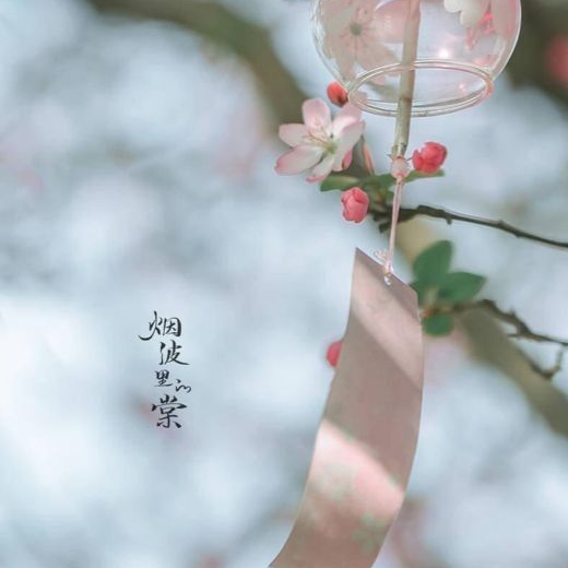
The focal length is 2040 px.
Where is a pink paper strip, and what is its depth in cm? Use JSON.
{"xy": [362, 436], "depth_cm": 69.0}
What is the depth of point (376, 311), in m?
0.701
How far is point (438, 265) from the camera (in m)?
0.942
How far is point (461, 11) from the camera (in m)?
0.757
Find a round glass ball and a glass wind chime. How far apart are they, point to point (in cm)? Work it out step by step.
Round glass ball: at (415, 18), depth ≈ 75.5 cm
Glass wind chime: at (403, 70), depth ≈ 75.6 cm
Difference in the image plane ≈ 2.0 cm
Depth difference = 75.6 - 75.5 = 0.1 cm
Total distance = sqrt(difference in the image plane^2 + depth difference^2) = sqrt(2.0^2 + 0.1^2) = 2.0 cm
